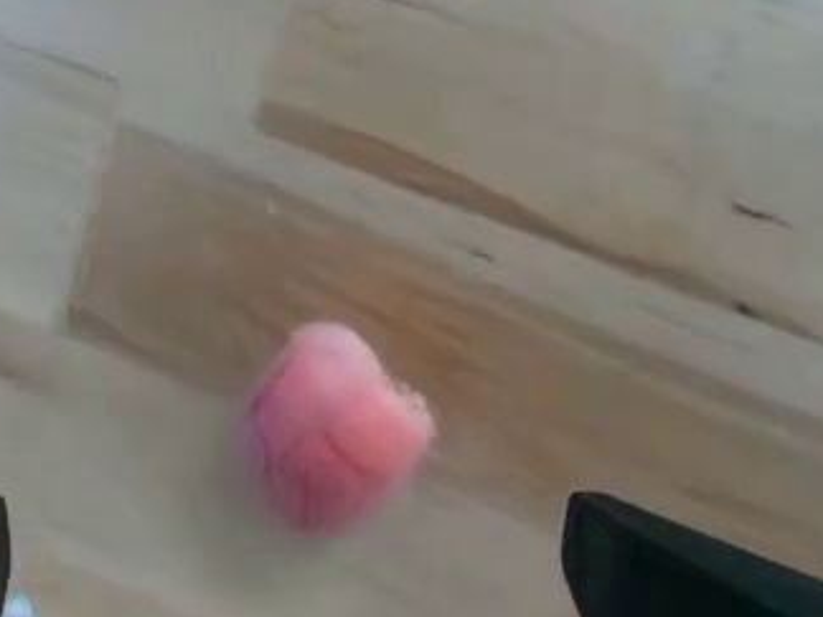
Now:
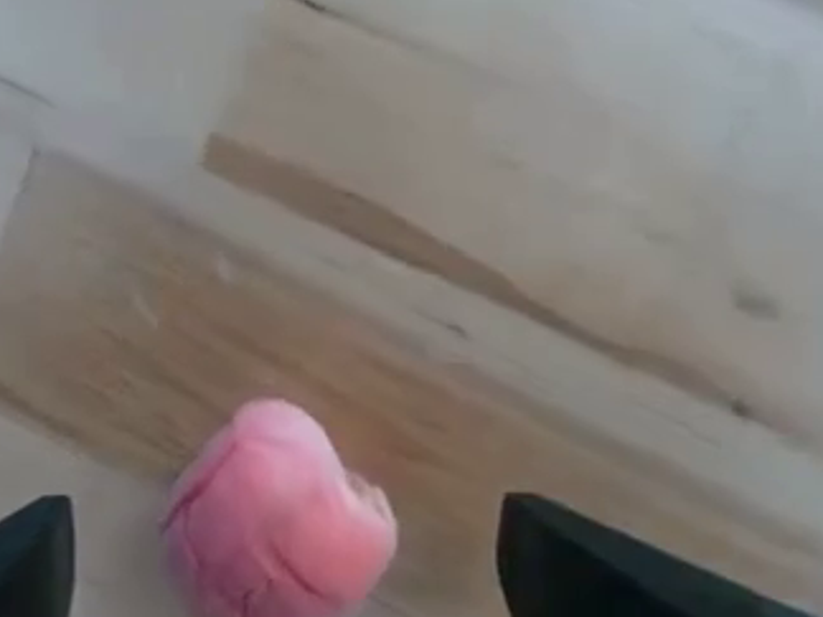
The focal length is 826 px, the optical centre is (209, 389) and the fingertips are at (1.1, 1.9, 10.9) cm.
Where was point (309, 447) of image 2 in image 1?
[354, 359]
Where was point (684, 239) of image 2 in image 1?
[685, 163]
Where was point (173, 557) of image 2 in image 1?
[247, 453]
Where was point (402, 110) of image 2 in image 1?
[422, 67]
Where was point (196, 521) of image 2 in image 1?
[263, 424]
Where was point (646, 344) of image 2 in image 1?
[654, 257]
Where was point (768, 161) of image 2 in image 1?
[757, 86]
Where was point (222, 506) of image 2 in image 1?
[283, 410]
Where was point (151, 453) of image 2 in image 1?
[226, 370]
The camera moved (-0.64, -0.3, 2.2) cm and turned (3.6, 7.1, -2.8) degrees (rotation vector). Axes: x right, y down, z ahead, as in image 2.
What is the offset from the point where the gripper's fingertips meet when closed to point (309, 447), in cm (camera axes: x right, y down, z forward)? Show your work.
In image 1: (354, 359)
Lens distortion: small
With the camera's turn undone = (354, 359) rotated by (-3.6, -7.1, 2.8) degrees = (250, 416)
Parallax in x = 250 - 309 = -59 px
Pixels from centre = 250 - 209 = 41 px
Depth = (focal length × move right - pixels from centre × move ahead) / parallax = (826 × (-0.64) - 41 × 2.2) / (-59) = (-528.64 - 90.2) / (-59) = -618.84 / (-59) = 10.5 cm
Right of the camera = (x - centre x) × depth / focal length = (309 - 209) × 10.5 / 826 = 1.3 cm
Down from the camera = (y - centre y) × depth / focal length = (447 - 389) × 10.5 / 826 = 0.7 cm
From the fingertips = (right, down, depth) - fingertips = (1.3, 0.7, 10.5) - (1.1, 1.9, 10.9) = (0.2, -1.2, -0.4) cm
Between the fingers? maybe
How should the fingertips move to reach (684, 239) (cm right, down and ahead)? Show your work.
In image 1: (685, 163)
Lens distortion: small
With the camera's turn undone = (685, 163) rotated by (-3.6, -7.1, 2.8) degrees = (560, 249)
Parallax in x = 560 - 684 = -124 px
Pixels from centre = 560 - 209 = 351 px
Depth = (focal length × move right - pixels from centre × move ahead) / parallax = (826 × (-0.64) - 351 × 2.2) / (-124) = (-528.64 - 772.2) / (-124) = -1300.84 / (-124) = 10.5 cm
Right of the camera = (x - centre x) × depth / focal length = (684 - 209) × 10.5 / 826 = 6.0 cm
Down from the camera = (y - centre y) × depth / focal length = (239 - 389) × 10.5 / 826 = -1.9 cm
From the fingertips = (right, down, depth) - fingertips = (6.0, -1.9, 10.5) - (1.1, 1.9, 10.9) = (4.9, -3.8, -0.4) cm
Between the fingers? no
